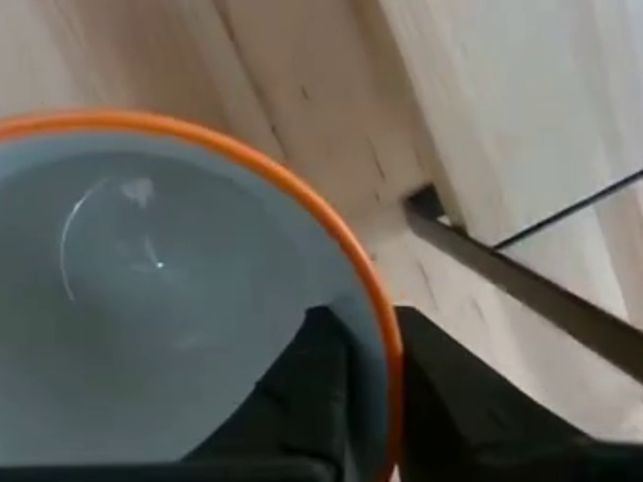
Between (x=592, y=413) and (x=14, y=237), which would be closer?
(x=14, y=237)

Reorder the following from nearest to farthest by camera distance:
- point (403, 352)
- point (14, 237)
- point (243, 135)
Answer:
point (403, 352)
point (14, 237)
point (243, 135)

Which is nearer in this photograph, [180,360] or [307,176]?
[180,360]

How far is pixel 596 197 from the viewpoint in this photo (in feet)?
0.505

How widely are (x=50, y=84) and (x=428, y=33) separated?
0.101 m

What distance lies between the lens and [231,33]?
0.554ft

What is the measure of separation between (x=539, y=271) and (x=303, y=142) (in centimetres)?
9.1

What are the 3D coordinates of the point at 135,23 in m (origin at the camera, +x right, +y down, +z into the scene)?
(-0.051, -0.059, 0.163)

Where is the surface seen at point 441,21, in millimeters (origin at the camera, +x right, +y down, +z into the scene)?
(26, -48, 135)

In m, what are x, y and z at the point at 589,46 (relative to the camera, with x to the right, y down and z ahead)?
(0.062, -0.045, 0.143)

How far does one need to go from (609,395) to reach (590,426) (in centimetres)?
1.3

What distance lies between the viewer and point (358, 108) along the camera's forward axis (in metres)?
0.181

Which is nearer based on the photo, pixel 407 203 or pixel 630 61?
pixel 630 61

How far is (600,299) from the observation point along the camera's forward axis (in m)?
0.213

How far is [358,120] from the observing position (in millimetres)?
182

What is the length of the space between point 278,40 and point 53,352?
0.333 feet

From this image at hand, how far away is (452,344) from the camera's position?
0.090 metres

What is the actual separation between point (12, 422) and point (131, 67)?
9.6 centimetres

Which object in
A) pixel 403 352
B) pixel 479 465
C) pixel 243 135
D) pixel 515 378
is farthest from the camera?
pixel 515 378

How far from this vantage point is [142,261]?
0.135 m

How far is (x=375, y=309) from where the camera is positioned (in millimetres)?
89

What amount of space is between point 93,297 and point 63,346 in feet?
0.040

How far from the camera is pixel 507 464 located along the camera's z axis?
2.35 inches
